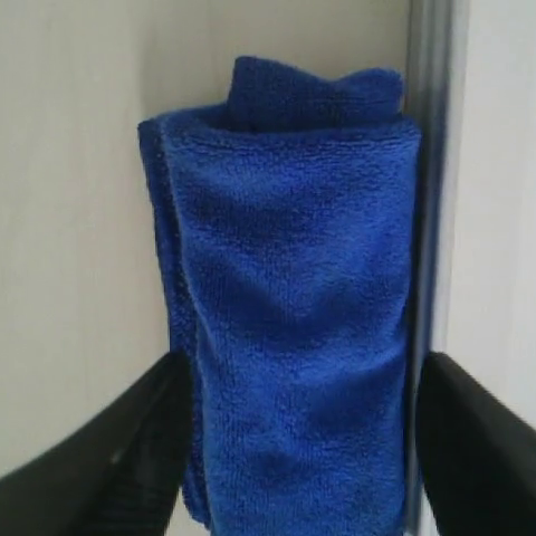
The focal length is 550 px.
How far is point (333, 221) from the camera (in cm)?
14.2
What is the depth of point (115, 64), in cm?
16.0
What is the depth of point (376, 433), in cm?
16.5
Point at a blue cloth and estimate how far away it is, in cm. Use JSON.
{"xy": [281, 184], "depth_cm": 13.7}
